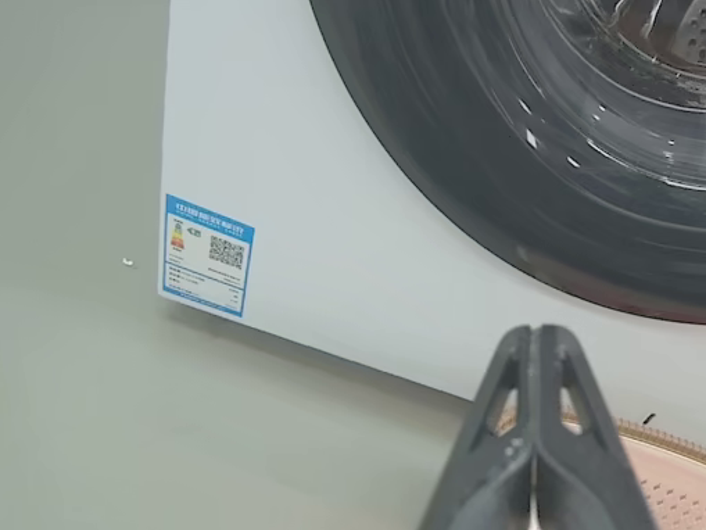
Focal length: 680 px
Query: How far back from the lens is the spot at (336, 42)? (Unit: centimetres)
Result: 41.3 cm
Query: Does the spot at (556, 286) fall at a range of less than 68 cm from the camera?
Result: yes
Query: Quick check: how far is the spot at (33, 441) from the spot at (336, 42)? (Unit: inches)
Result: 14.6 in
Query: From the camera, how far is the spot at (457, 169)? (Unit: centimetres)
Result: 42.9 cm
